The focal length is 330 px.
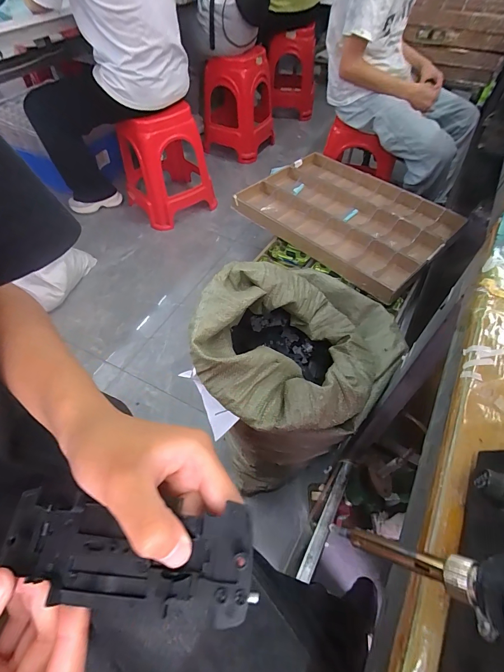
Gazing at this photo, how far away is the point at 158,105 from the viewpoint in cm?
132.7

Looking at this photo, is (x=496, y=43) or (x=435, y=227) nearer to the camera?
(x=435, y=227)

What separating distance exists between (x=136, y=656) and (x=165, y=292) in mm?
1182

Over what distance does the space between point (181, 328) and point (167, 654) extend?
3.293 ft

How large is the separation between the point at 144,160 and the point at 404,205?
107.6 centimetres

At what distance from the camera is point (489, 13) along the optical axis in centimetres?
128.9

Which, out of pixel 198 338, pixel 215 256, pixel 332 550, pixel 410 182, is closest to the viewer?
pixel 198 338

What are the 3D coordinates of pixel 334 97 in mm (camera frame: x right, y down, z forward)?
(315, -917, 1263)

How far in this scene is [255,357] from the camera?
1.756 ft

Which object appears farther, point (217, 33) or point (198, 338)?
point (217, 33)

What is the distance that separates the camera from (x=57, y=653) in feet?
0.47

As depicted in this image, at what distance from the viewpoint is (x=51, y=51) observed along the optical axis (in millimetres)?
1603

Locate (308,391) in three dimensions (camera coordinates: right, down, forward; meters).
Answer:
(0.095, 0.093, 0.548)

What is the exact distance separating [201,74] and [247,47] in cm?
27.2

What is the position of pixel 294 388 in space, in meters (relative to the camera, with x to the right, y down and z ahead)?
(0.072, 0.090, 0.562)

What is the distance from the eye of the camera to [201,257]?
153.0 centimetres

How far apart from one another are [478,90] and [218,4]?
1179mm

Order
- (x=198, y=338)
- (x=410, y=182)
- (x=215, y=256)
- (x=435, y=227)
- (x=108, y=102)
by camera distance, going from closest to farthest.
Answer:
(x=198, y=338) → (x=435, y=227) → (x=410, y=182) → (x=215, y=256) → (x=108, y=102)

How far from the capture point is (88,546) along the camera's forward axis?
0.16 m

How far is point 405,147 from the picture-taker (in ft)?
3.96

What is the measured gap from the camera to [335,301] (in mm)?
763

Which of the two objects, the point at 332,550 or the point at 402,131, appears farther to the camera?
the point at 402,131

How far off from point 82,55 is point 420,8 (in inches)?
59.56
